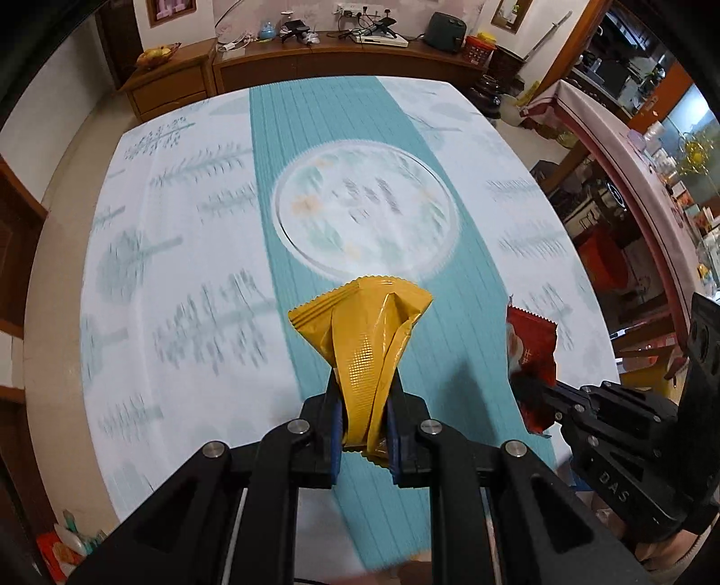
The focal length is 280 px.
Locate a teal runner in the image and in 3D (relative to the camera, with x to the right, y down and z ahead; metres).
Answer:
[311,112], at (-0.065, -0.265, 0.312)

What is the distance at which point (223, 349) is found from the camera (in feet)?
0.68

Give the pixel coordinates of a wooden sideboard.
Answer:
[342,54]

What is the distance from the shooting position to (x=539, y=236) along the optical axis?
29.8cm

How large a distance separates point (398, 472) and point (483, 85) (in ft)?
6.54

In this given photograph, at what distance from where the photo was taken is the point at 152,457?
16.3cm

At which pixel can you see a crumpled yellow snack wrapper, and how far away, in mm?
[367,333], 94 mm

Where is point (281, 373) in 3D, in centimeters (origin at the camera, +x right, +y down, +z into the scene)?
(-6.1, 5.4, 20.7)

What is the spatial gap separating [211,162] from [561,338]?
1.508 ft

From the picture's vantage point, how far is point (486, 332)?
0.797ft

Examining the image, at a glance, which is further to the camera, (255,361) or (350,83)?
(350,83)

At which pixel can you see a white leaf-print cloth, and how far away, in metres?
(180, 270), 0.220 metres

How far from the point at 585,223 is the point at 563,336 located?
4.114 feet

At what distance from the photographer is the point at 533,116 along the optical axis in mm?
790

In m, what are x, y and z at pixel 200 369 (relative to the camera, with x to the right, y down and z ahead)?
(-0.131, 0.053, 0.197)

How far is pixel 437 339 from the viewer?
0.768 feet

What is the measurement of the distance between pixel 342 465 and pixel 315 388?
0.218 feet

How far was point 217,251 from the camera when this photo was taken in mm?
231

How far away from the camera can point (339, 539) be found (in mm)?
167

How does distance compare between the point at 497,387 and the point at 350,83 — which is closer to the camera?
the point at 497,387

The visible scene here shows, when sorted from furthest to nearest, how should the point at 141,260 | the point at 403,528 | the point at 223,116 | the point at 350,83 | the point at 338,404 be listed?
1. the point at 350,83
2. the point at 223,116
3. the point at 141,260
4. the point at 403,528
5. the point at 338,404
